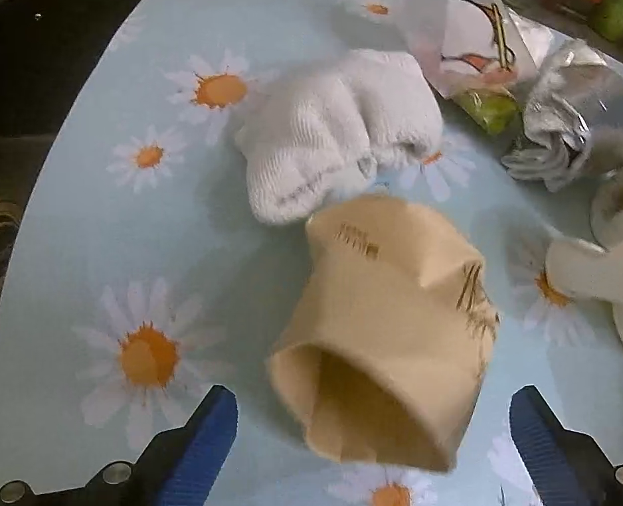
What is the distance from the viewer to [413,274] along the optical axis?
4.37 inches

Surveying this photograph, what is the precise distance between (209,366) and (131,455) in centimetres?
4.6

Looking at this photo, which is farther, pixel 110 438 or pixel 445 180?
pixel 445 180

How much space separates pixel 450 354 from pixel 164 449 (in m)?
0.07

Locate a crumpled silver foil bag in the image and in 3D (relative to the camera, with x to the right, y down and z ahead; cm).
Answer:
[574, 121], at (12.1, -6.6, 15.9)

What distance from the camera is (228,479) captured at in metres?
0.13

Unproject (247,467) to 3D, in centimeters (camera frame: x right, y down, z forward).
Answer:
(-2.5, 7.5, 13.0)

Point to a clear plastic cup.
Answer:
(455, 27)

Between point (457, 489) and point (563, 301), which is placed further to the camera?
point (563, 301)

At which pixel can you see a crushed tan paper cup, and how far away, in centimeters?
(381, 333), 9.5 centimeters

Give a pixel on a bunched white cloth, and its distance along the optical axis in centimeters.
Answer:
[335, 140], 14.3 centimeters

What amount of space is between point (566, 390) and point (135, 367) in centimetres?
18.3

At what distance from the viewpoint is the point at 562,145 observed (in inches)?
6.53

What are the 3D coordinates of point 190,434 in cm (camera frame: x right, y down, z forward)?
(-2.9, 4.0, 8.4)

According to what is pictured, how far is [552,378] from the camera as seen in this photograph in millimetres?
155

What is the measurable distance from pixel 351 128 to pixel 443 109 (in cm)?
9.9

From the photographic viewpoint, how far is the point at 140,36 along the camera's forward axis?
213 mm

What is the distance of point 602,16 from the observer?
29.8 cm

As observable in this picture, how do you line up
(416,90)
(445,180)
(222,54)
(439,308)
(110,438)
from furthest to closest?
(222,54)
(445,180)
(416,90)
(110,438)
(439,308)

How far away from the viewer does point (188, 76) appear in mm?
202

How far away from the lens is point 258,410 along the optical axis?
0.456 ft
